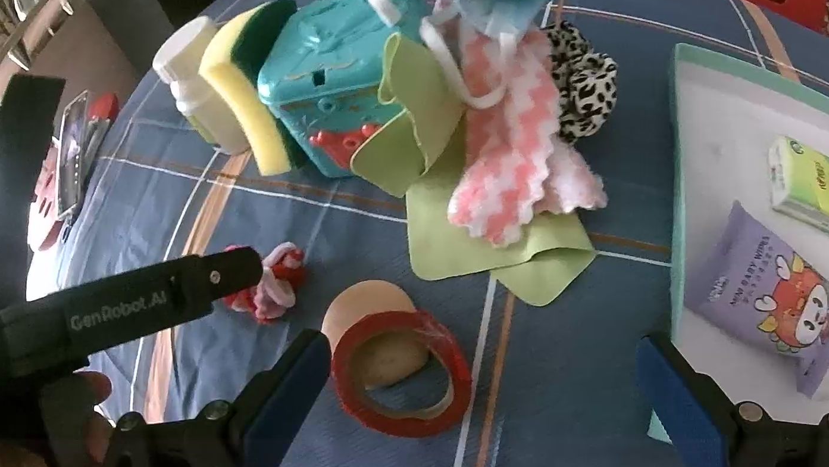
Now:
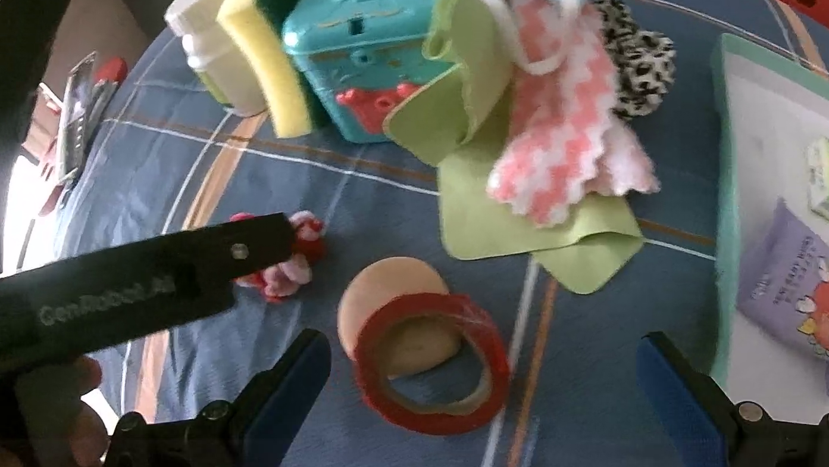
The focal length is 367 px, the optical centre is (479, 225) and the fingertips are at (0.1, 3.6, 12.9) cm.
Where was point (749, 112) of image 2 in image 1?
[704, 120]
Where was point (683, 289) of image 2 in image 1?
[638, 296]
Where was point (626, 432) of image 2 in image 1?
[588, 433]
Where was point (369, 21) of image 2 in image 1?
[329, 73]
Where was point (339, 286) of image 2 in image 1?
[321, 308]
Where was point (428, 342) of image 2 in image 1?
[399, 355]
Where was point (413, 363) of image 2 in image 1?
[387, 374]
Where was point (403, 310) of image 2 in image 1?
[374, 327]
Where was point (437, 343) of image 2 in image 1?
[407, 356]
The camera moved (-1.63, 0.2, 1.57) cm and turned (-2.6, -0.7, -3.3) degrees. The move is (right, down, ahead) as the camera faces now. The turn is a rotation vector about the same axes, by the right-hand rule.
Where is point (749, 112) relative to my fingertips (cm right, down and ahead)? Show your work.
Match in image 1: (704, 120)
Lens distortion: too large to triangulate
Estimated depth ≈ 17.7 cm
Right of the camera ≈ 17.0 cm
Down from the camera ≈ -7.1 cm
Offset = (right, down, depth) − fingertips = (17.0, -7.1, 17.7) − (0.1, 3.6, 12.9) = (16.9, -10.7, 4.8) cm
Is that point where the fingertips would close? no
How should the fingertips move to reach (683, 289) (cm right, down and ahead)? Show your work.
Match in image 1: (638, 296)
Lens distortion: too large to triangulate
Estimated depth ≈ 14.3 cm
Right of the camera ≈ 9.0 cm
Down from the camera ≈ 2.8 cm
Offset = (right, down, depth) − fingertips = (9.0, 2.8, 14.3) − (0.1, 3.6, 12.9) = (8.9, -0.8, 1.4) cm
Is that point where the fingertips would close? no
